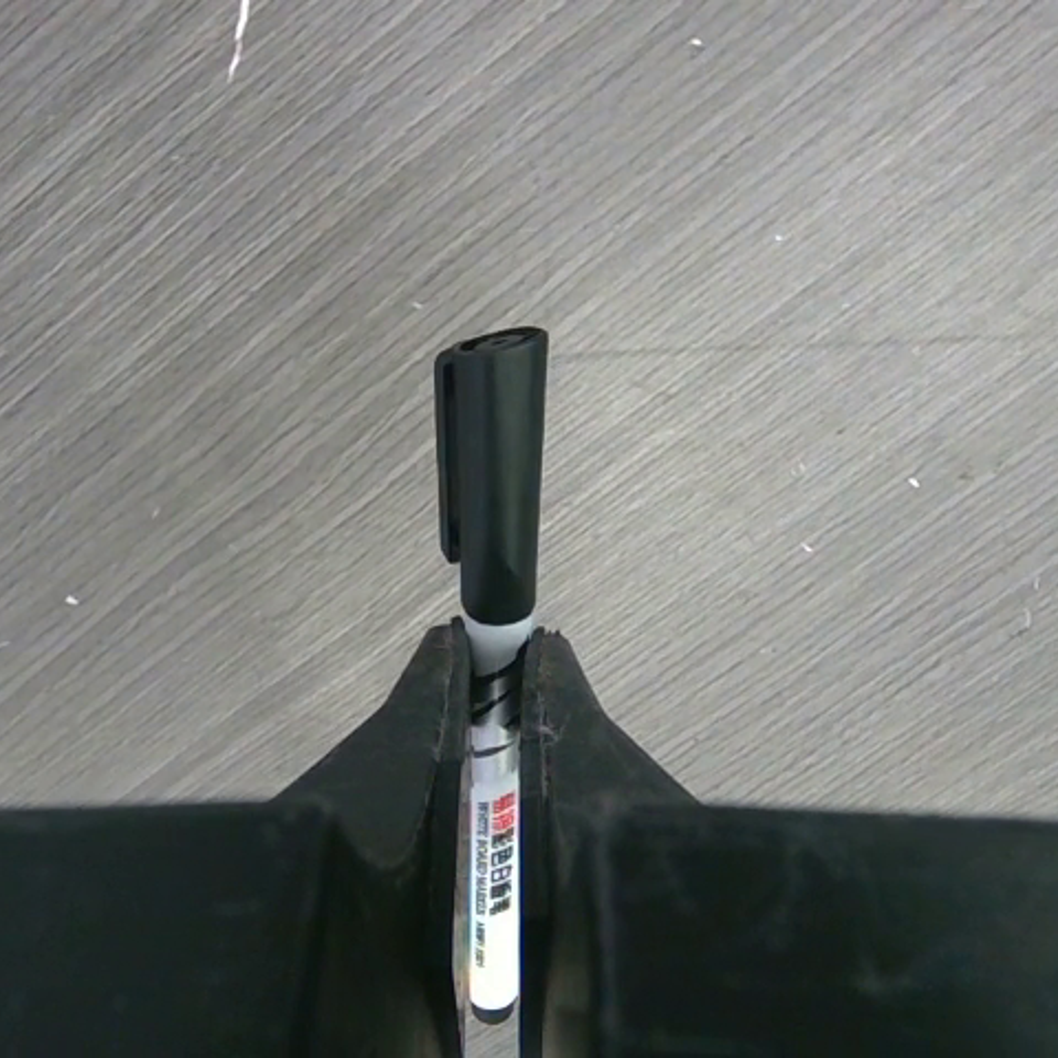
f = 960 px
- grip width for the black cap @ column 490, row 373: 13 mm
